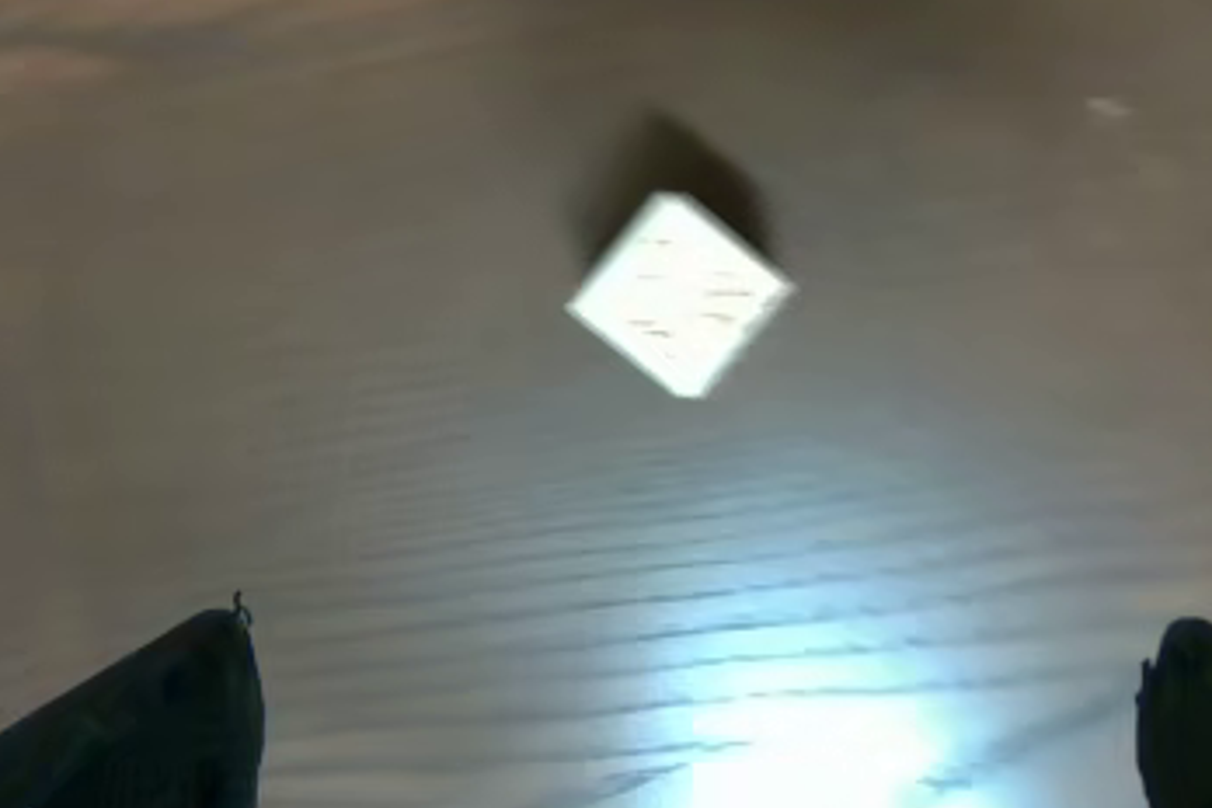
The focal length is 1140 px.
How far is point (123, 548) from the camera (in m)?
0.257
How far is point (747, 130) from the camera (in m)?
0.250
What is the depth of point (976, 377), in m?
0.251
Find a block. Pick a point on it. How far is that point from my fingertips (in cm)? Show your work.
Where the fingertips would meet: at (690, 677), depth ≈ 9.5 cm
Block: at (680, 294), depth ≈ 22.1 cm
Forward = object depth - fingertip depth = 22.1 - 9.5 = 12.6 cm
Right of the fingertips ≈ -0.3 cm
Down from the fingertips ≈ -3.0 cm
Total distance = sqrt(forward^2 + right^2 + down^2) = sqrt(12.6^2 + (-0.3)^2 + (-3.0)^2) = 13.0 cm
